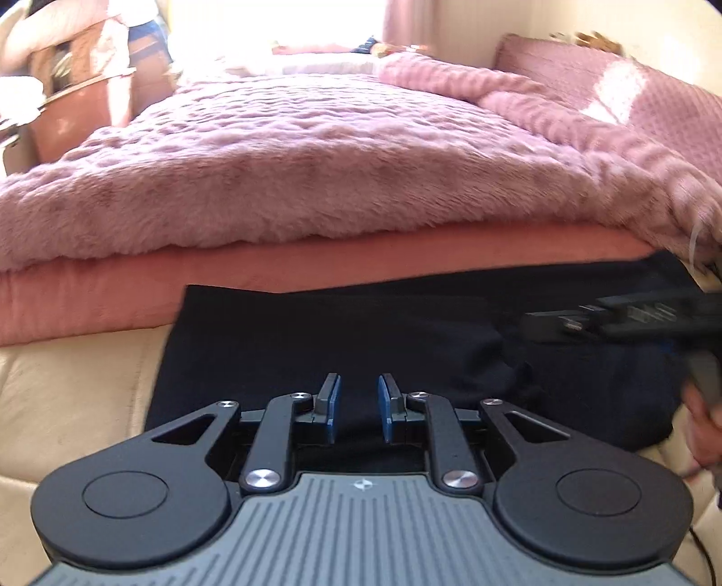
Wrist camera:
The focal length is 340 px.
**Question:** the spot at pixel [325, 95] further from lens than the spot at pixel [580, 98]
**Answer:** no

**Question:** Give me the depth of the fluffy pink blanket at [316, 171]. In cm, please. Leave out the unit. Not visible? Then just say 'can't see it'.
**Answer:** 29.8

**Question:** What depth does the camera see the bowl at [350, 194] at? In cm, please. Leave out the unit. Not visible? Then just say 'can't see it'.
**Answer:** can't see it

